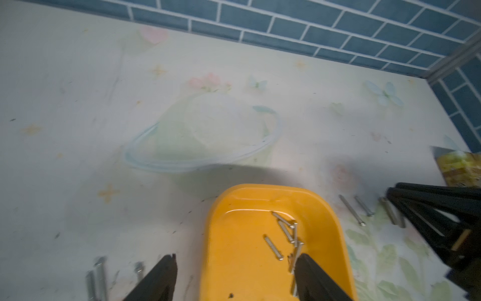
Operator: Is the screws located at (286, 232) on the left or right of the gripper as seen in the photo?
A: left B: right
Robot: B
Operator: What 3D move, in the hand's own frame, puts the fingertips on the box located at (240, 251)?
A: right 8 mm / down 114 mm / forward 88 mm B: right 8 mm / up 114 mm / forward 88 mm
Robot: A
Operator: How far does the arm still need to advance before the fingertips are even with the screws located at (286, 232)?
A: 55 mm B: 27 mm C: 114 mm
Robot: C
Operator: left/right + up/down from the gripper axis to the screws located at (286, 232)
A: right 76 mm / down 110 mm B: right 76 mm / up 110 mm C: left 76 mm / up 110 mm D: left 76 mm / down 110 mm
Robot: A
